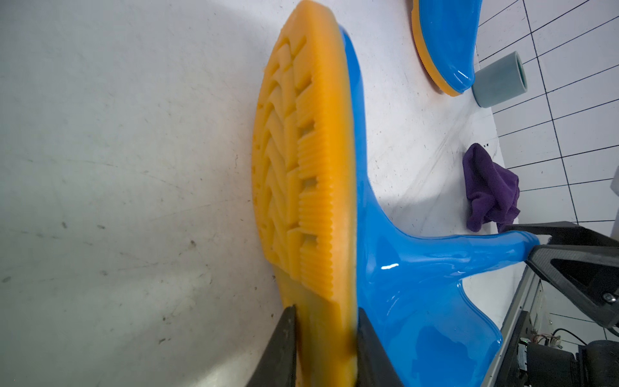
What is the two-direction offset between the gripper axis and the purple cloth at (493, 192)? Right: 25.9 cm, down: 5.2 cm
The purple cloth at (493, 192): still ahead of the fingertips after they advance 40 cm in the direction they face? No
